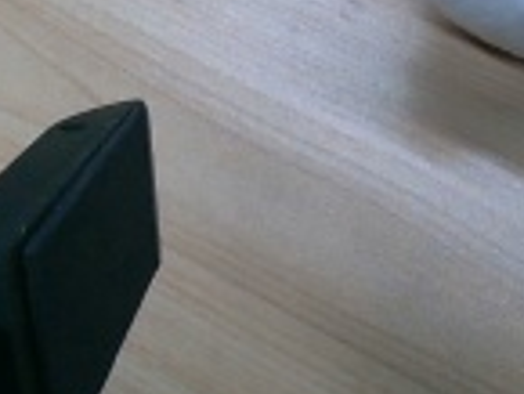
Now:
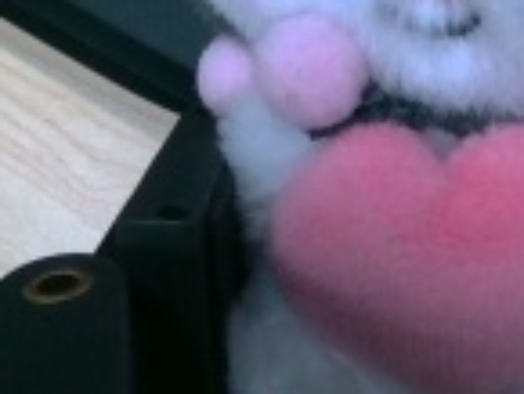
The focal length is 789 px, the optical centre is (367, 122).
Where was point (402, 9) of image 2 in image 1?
moved
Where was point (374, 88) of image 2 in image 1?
moved
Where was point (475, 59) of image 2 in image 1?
moved
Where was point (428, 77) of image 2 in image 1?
moved
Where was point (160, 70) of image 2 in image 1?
out of view
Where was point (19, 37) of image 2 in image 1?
out of view
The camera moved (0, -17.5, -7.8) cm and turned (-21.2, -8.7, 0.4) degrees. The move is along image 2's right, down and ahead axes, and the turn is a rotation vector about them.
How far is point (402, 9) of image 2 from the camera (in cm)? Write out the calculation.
Same point in image 1: it moved, so can't triangulate
Estimated depth ≈ 6.5 cm
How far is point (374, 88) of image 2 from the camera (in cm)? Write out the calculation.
Same point in image 1: it moved, so can't triangulate
Estimated depth ≈ 7.1 cm
